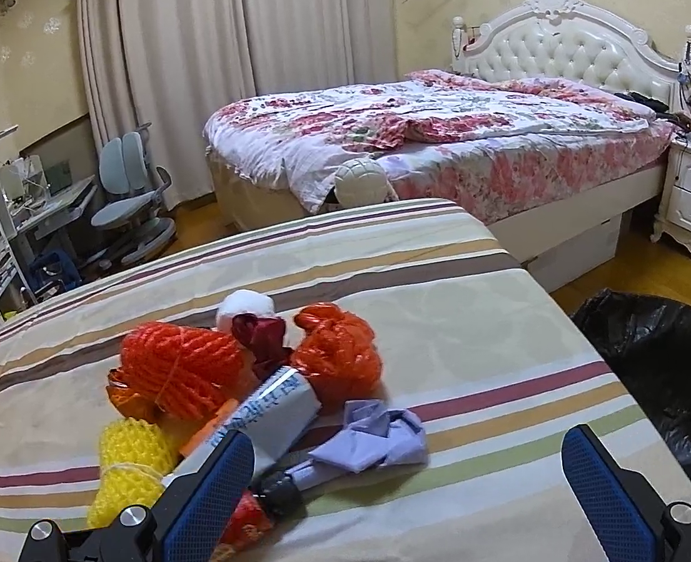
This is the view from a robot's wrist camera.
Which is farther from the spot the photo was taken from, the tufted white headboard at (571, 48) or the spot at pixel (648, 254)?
The tufted white headboard at (571, 48)

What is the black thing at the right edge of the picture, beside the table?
It looks like a bin or container lined with a black plastic bag.

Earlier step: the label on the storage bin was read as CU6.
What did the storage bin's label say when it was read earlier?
CU6

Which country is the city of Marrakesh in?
Marrakesh is in Morocco.

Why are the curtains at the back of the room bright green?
They aren't green; the curtains are a plain beige-grey colour.

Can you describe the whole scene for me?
A table with a striped cloth stands in a bedroom, with a small pile of colourful wrappings and crumpled items on it. Behind it are a bed with floral bedding, long curtains, and a desk with a chair on the left. Two dark gripper fingers reach in from the bottom of the view.

